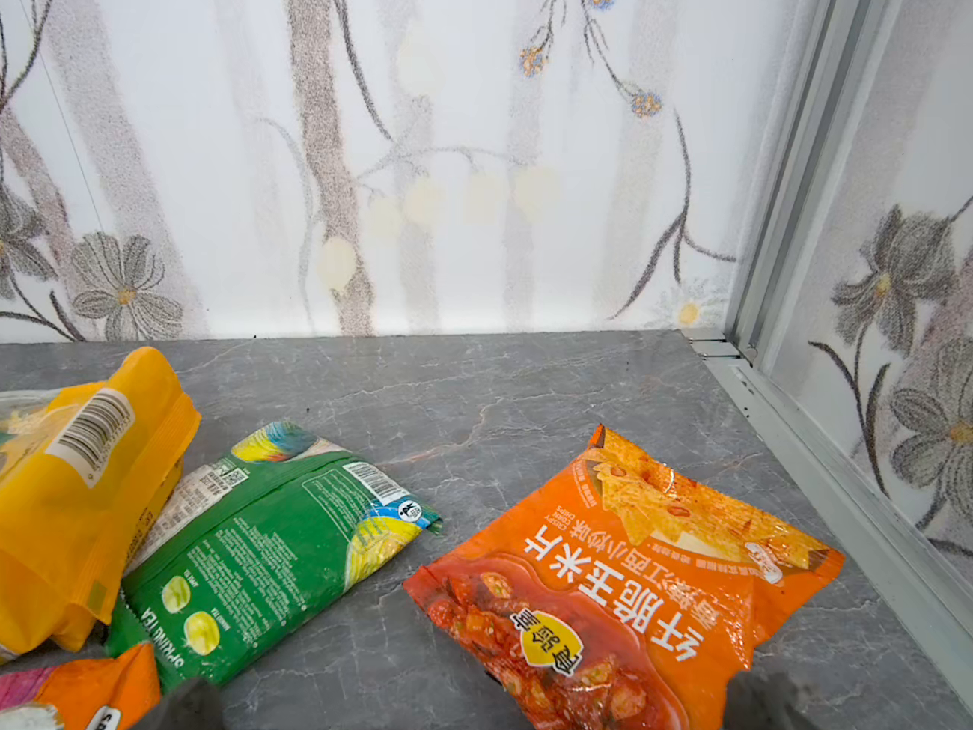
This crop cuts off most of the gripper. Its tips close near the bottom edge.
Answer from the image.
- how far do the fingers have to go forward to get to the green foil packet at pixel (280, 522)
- 133 mm
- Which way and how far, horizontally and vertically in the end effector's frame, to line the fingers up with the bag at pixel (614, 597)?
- 65 mm right, 75 mm down
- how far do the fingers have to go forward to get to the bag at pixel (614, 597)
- 99 mm
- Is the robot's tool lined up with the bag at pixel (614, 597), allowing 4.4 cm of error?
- Nope
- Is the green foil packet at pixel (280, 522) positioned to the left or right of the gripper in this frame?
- Left
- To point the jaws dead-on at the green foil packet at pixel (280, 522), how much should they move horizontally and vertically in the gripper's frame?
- 86 mm left, 63 mm down
